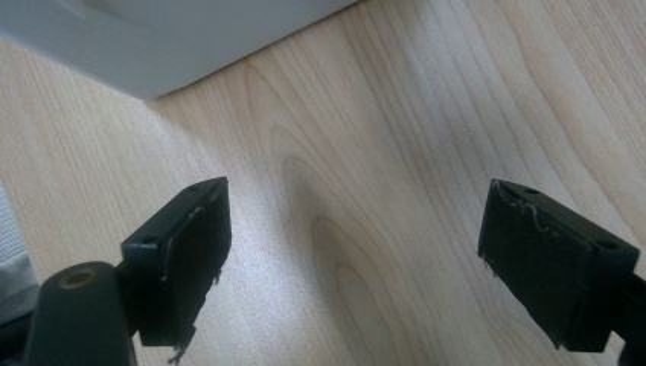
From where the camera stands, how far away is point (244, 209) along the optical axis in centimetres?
14.7

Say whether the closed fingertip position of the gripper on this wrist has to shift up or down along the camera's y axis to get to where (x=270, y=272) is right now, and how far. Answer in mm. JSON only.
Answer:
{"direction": "down", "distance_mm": 32}

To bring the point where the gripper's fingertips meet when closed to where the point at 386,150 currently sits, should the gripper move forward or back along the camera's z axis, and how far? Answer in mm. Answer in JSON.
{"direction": "forward", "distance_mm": 33}

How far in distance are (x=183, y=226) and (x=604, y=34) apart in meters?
0.185

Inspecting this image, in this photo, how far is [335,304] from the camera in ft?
0.465

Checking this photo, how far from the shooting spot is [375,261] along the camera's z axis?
0.142 meters

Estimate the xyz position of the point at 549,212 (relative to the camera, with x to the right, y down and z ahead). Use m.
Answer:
(0.051, 0.007, 0.074)

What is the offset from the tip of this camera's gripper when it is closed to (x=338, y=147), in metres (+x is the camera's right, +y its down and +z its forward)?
(-0.002, -0.022, 0.034)

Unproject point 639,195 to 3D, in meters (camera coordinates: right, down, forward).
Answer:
(0.133, 0.006, 0.139)

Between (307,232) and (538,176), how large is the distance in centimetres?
10.2

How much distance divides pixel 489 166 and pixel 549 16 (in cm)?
7.3

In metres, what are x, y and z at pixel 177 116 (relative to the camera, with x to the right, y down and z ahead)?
(-0.066, -0.030, 0.151)

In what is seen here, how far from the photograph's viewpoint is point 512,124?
0.470 ft

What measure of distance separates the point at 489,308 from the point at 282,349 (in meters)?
0.089

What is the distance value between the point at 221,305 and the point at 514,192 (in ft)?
0.399

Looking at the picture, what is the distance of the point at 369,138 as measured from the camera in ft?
0.479

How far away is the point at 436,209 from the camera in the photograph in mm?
142

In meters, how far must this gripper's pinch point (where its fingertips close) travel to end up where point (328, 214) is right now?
0.034

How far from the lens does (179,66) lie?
5.08 inches

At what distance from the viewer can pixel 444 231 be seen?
142 mm

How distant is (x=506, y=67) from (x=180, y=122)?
148 mm

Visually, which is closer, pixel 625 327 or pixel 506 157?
pixel 625 327

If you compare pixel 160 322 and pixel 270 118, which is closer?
pixel 160 322

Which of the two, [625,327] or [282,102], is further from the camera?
[282,102]

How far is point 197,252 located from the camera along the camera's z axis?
0.076 metres
